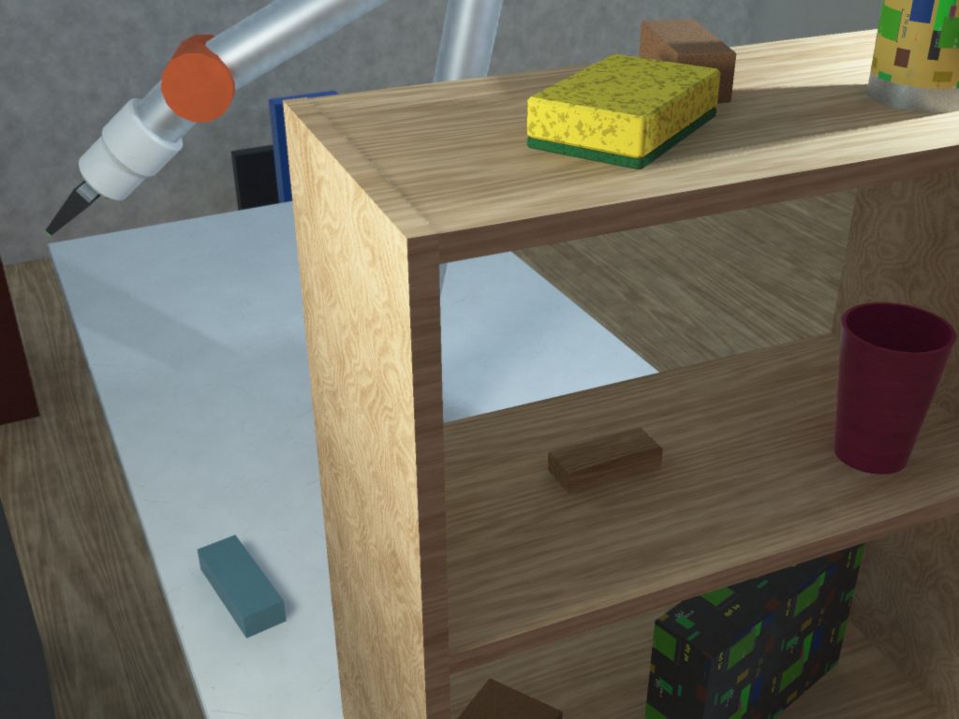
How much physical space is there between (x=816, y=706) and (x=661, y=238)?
10.741ft

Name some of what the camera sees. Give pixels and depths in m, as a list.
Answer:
- box [752, 641]: 0.867 m
- cup [887, 382]: 0.769 m

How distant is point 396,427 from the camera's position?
600 millimetres

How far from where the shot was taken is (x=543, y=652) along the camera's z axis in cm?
104.0

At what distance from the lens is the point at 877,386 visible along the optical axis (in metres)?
0.774

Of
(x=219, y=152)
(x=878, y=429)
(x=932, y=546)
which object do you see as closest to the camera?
(x=878, y=429)

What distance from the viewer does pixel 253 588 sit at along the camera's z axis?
1.103 metres

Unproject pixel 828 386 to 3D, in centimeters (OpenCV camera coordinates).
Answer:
(30.1, 2.3, 92.8)

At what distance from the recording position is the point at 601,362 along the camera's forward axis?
1.548 metres

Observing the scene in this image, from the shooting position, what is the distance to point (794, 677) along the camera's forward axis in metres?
0.962

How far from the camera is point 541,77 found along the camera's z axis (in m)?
0.750

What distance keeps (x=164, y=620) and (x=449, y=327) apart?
1156mm

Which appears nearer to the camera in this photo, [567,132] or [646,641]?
[567,132]

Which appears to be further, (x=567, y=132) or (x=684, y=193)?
(x=567, y=132)

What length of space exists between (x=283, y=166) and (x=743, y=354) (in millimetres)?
2396

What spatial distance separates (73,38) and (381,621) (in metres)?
3.485

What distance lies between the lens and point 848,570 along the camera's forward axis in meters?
0.951

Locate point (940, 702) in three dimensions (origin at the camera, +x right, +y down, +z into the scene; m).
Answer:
(0.417, 0.310, 0.973)
